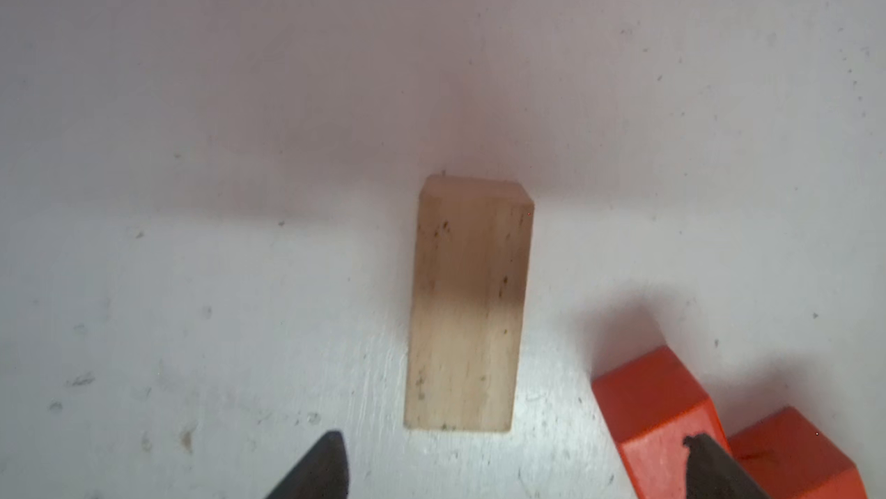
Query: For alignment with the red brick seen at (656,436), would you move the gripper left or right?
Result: Right.
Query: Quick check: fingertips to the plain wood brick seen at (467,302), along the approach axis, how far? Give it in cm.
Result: About 3.5 cm.
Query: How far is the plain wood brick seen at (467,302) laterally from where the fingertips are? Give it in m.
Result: Left by 0.011 m.
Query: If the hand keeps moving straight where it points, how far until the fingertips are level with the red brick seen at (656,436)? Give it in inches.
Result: About 1.0 in.
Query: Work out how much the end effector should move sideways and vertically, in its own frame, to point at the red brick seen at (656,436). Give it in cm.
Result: Right by 4.1 cm, then down by 2.8 cm.
